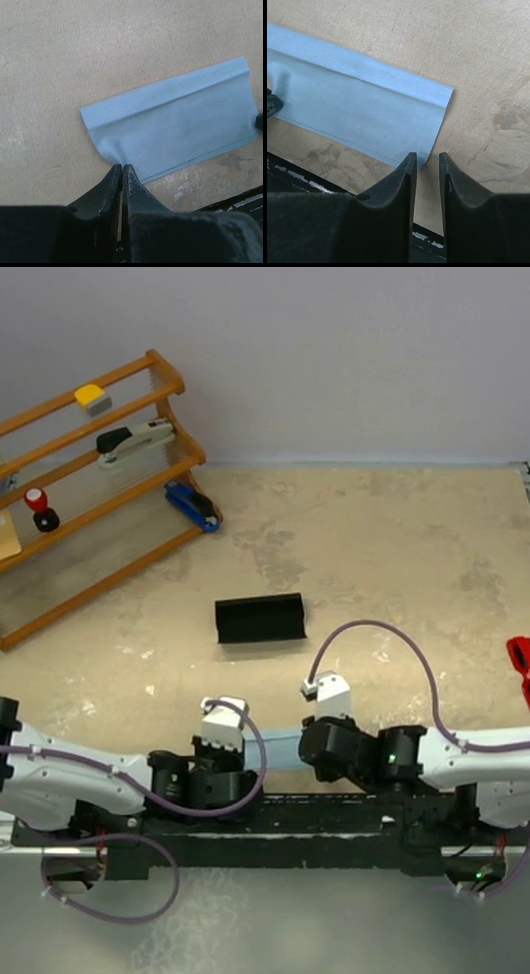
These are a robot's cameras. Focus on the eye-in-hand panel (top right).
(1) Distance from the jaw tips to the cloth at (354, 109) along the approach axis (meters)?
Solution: 0.032
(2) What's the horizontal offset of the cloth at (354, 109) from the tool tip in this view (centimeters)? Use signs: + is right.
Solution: -5.4
